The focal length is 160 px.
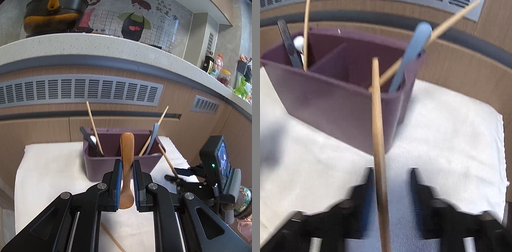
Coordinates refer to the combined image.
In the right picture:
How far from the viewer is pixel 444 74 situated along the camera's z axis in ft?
0.86

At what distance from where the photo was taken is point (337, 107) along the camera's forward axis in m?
0.14

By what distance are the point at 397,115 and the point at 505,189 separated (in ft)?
0.60

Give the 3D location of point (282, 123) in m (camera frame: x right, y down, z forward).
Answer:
(-0.158, -0.005, 0.213)

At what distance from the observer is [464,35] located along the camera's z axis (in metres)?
0.20

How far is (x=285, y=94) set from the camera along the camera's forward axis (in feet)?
0.58

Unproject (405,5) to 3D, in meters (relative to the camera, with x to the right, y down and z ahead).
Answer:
(0.028, -0.182, 0.197)

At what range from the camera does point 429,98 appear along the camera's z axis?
0.847 ft

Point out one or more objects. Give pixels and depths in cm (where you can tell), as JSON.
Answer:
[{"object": "chopstick", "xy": [378, 119]}, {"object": "purple holder", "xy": [329, 98], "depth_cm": 13.6}]

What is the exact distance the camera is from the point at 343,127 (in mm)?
168

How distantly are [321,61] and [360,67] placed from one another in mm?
54

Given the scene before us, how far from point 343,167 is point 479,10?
0.28 meters

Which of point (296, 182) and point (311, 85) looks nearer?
point (311, 85)

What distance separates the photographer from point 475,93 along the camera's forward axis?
0.26 metres

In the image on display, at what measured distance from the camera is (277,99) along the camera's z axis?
0.796ft

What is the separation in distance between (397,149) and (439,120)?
7.9 cm

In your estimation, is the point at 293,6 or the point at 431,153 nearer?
the point at 431,153
